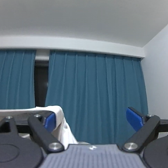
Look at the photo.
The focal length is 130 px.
Query: Need to know the nearer one: pixel [122, 37] or pixel [165, 39].
Result: Pixel [165, 39].
Query: How long would a straight line from pixel [150, 79] to pixel [42, 52] be?
Result: 1.99 m.
Query: I want to know how far pixel [89, 68] is from the camera.
Result: 2.16 m.
Query: Could you estimate how far pixel [150, 79] is from the camera?
Result: 2.11 m.
Query: How far away does pixel [42, 52] sit from the point where this was shot?
Result: 2.10 m.
Query: Find out if pixel [53, 55] is farther than 4 m from the camera
Yes or no?
Result: No.
Query: How far into the scene is pixel [61, 91], counting from the camera?
Result: 1.95 m.
Query: Using depth, how far is pixel [122, 37] from pixel [165, 39]?
Result: 0.74 m.
